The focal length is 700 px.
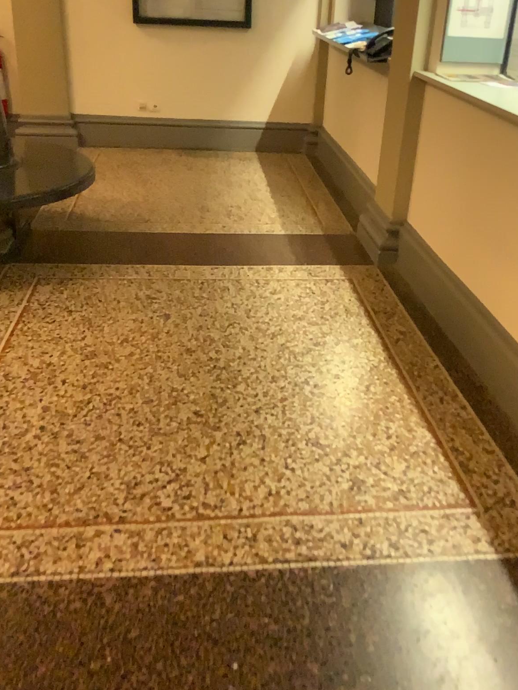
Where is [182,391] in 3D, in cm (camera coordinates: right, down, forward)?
(-28, 17, 261)

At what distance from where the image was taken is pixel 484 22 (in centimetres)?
317

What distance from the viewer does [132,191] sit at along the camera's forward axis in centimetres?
483

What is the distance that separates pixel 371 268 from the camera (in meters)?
3.80

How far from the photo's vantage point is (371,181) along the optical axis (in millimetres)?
4656

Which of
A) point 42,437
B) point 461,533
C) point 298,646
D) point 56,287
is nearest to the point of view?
point 298,646

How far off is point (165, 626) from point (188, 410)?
3.05ft

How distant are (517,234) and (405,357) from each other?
2.20 ft

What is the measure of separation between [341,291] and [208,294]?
66 cm

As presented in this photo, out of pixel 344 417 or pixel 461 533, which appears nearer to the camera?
pixel 461 533

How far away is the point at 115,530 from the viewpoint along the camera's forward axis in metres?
1.95

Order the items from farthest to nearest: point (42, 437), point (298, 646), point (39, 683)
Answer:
1. point (42, 437)
2. point (298, 646)
3. point (39, 683)

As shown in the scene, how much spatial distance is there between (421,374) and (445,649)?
129cm

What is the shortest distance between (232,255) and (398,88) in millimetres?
1239

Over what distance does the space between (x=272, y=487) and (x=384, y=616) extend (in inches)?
21.7

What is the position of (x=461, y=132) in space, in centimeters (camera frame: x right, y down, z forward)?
(89, -94, 303)

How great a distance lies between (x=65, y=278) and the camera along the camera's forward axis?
3.53 meters

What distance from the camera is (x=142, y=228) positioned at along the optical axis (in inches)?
165

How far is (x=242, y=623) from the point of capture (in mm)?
1689

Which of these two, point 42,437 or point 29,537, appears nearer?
point 29,537

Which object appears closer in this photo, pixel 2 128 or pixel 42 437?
pixel 42 437

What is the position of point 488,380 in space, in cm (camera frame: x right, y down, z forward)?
(86, 14, 263)

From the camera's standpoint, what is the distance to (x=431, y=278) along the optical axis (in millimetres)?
3317
